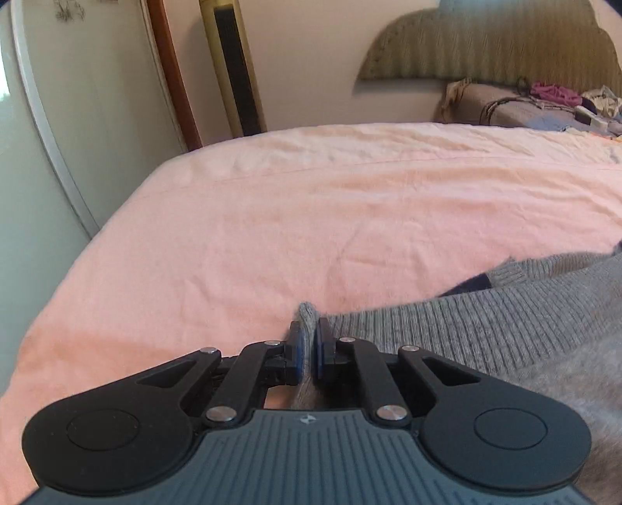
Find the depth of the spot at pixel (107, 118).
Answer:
The spot at pixel (107, 118) sits about 608 mm away.
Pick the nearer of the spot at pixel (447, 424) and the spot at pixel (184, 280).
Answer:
The spot at pixel (447, 424).
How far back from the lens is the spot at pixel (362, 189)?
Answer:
Close to 262 mm.
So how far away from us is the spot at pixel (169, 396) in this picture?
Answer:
That's 64 mm.
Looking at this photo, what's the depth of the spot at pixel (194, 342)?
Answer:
160 mm from the camera.
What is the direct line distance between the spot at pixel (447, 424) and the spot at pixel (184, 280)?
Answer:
I get 193 mm.
